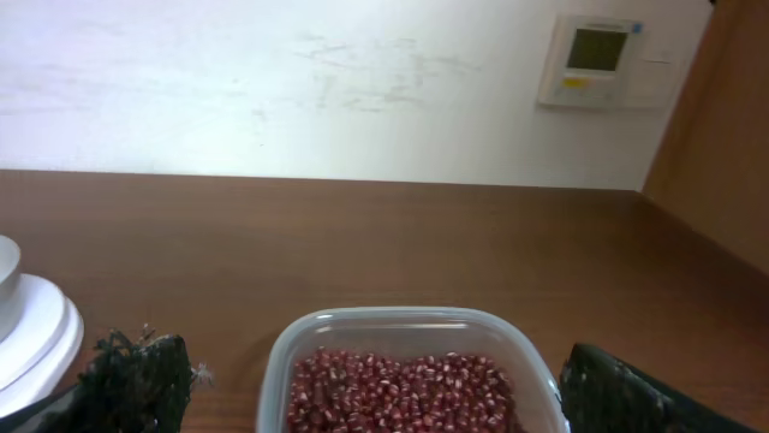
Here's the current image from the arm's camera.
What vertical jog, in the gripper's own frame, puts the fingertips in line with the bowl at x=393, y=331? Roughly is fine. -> down by 0.11 meters
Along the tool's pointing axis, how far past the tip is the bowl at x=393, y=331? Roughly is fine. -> 0.13 meters
